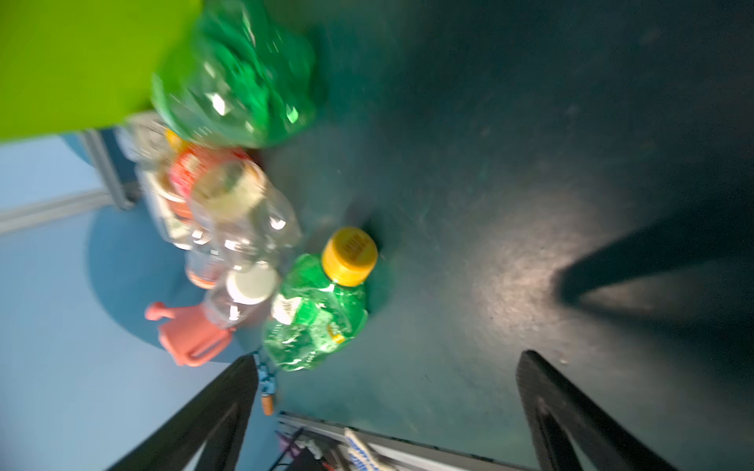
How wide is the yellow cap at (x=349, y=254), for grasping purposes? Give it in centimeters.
3.0 centimeters.
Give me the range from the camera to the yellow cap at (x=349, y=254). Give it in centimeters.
15.4 centimeters.
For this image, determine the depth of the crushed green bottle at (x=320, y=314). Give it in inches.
7.3 inches.
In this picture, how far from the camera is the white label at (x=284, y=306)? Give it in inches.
7.7 inches.
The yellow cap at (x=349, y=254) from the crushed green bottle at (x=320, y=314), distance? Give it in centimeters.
6.0 centimeters.
